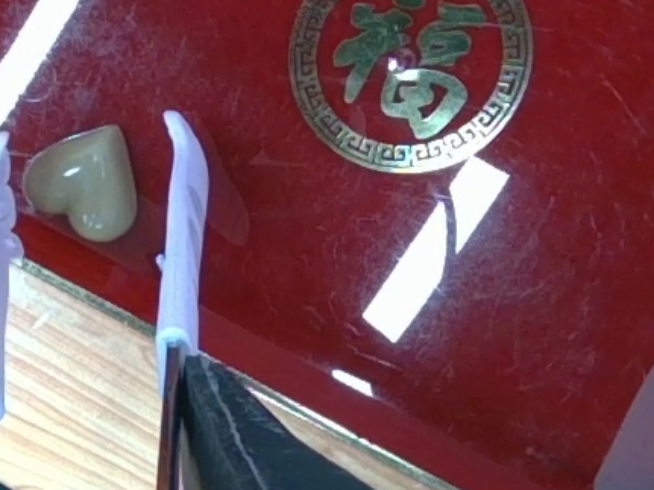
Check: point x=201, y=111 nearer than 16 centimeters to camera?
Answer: No.
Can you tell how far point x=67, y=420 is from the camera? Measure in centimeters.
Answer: The depth is 25 centimeters.
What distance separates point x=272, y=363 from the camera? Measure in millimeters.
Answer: Roughly 248 millimeters.
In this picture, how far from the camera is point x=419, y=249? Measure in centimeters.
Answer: 25 centimeters or so.
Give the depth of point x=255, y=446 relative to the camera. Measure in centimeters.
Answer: Approximately 10 centimeters.
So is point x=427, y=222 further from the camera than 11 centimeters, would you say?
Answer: Yes.
